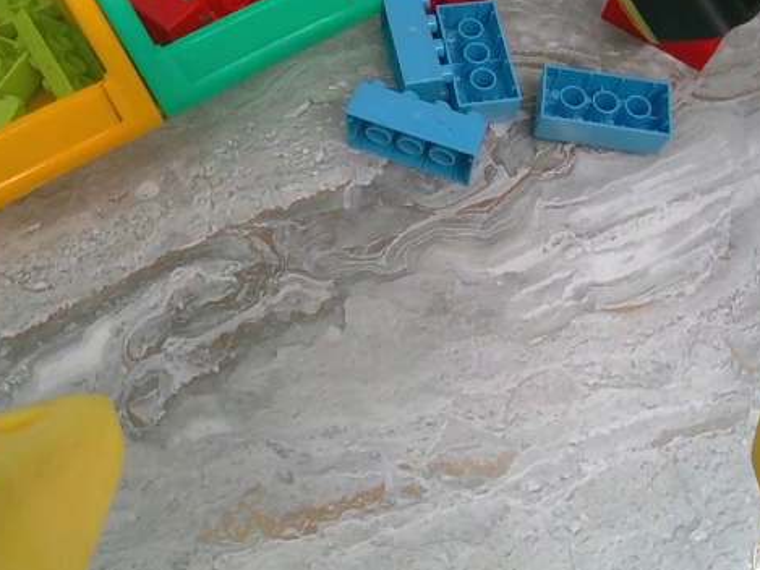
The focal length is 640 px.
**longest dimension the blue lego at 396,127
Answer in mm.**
Approx. 64 mm.

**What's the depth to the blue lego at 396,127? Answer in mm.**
Approx. 288 mm.

